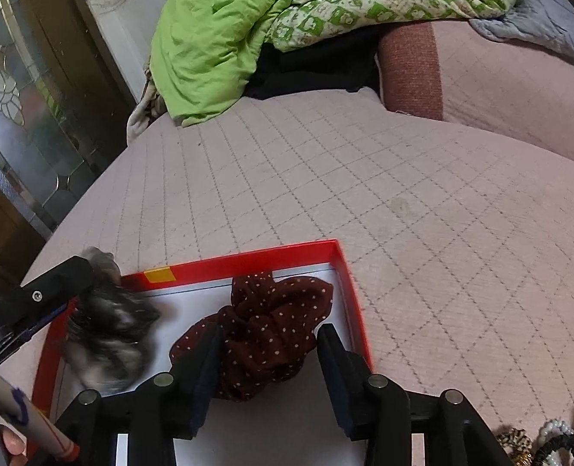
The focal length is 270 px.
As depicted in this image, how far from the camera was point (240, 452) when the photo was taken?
4.23 inches

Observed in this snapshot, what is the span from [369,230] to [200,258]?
0.149 meters

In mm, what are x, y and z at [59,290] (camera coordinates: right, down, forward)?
(-113, 26, 93)

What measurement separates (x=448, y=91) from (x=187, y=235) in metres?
0.442

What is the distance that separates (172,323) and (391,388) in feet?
0.523

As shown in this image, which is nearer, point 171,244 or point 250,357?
point 250,357

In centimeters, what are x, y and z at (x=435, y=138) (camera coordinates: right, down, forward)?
(20.2, -13.2, 30.4)

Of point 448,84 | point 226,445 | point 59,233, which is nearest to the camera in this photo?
point 226,445

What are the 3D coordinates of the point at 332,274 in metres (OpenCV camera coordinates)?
(0.031, 0.028, 0.178)

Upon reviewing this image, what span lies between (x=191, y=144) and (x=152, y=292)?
11.20 inches

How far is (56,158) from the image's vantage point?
57.8 cm

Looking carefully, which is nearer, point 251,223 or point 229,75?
point 251,223

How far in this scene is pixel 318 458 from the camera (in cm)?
10.1

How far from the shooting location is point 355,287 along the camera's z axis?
0.592 ft

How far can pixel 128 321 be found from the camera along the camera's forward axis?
13.6cm

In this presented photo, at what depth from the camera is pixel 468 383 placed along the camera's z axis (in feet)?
0.377

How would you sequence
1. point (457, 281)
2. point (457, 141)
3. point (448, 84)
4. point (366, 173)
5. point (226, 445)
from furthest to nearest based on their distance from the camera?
point (448, 84)
point (457, 141)
point (366, 173)
point (457, 281)
point (226, 445)

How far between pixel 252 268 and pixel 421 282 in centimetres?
12.3

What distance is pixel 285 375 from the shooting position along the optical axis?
0.377 feet

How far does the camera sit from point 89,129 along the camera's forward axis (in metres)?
0.676

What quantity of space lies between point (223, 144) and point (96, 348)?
0.321m

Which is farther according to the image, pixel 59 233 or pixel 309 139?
pixel 59 233

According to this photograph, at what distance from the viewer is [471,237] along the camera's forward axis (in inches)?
7.39
